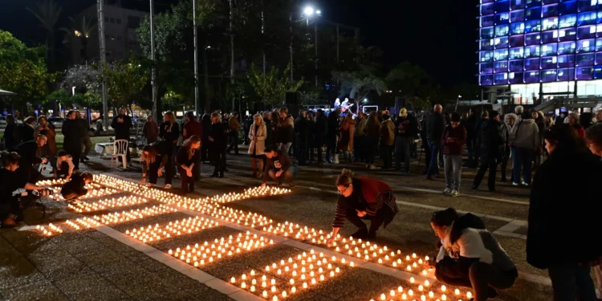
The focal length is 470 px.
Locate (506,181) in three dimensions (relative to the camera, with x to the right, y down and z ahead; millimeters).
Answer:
(4902, 745, 11156)

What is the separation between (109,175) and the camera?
12.6m

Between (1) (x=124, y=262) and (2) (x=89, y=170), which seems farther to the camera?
(2) (x=89, y=170)

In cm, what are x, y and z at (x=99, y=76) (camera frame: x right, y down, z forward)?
(-1109, -407, 2584)

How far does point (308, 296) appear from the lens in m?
4.47

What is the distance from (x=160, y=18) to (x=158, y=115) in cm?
897

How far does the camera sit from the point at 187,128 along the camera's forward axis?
36.3 feet

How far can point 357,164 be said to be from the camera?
1488cm

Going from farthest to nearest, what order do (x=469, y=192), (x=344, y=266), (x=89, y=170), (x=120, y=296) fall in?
(x=89, y=170) → (x=469, y=192) → (x=344, y=266) → (x=120, y=296)

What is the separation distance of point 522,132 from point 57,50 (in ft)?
242

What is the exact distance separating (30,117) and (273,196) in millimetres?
6653

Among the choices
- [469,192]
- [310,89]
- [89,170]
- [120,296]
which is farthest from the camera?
[310,89]

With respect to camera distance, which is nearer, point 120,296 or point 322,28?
point 120,296

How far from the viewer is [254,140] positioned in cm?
1151

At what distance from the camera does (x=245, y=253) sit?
584 cm

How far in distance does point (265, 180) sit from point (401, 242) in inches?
185

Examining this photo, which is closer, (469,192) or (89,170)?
(469,192)

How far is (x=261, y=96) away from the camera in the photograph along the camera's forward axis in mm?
34781

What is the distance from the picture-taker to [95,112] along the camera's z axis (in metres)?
74.3

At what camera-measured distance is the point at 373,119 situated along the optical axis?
13.6m

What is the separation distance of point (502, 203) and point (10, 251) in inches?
310

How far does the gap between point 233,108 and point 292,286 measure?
3703cm

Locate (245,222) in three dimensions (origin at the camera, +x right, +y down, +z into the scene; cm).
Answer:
(-88, 114, 737)
